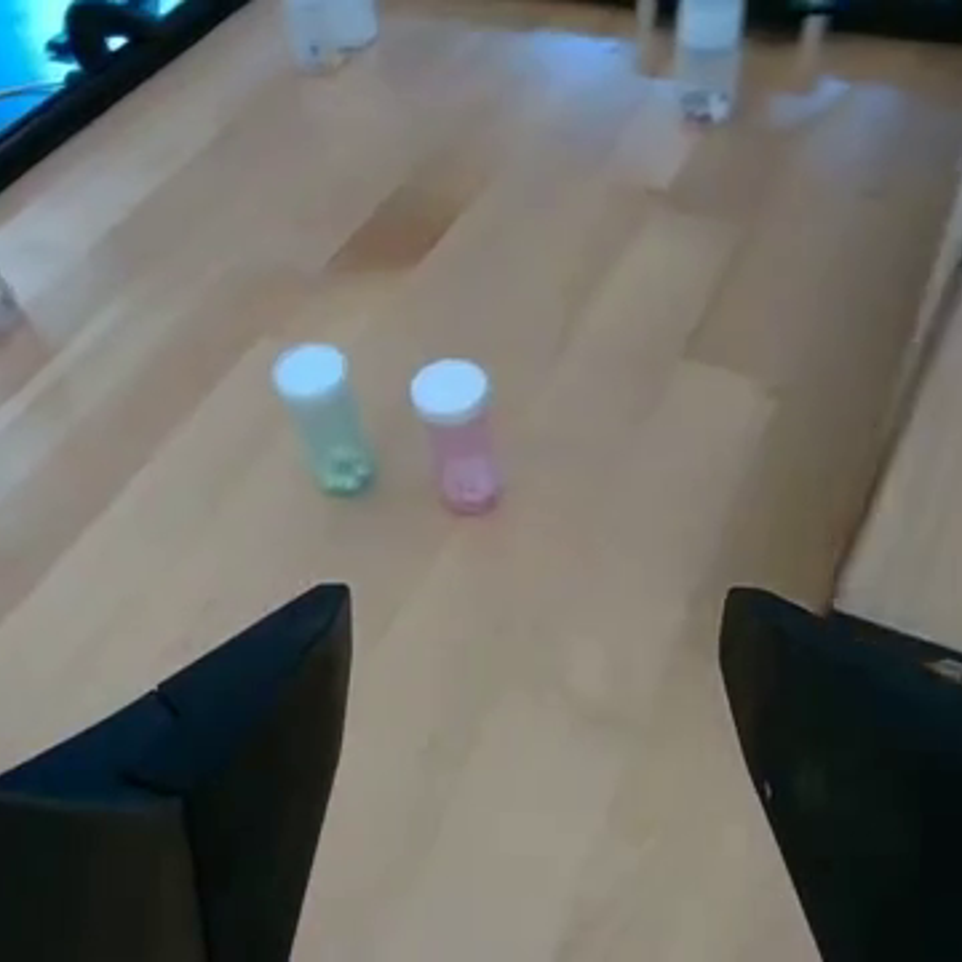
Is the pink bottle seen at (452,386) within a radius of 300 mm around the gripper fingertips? yes
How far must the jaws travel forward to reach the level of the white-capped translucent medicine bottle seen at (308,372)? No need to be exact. 21 cm
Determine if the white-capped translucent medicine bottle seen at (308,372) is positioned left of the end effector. yes
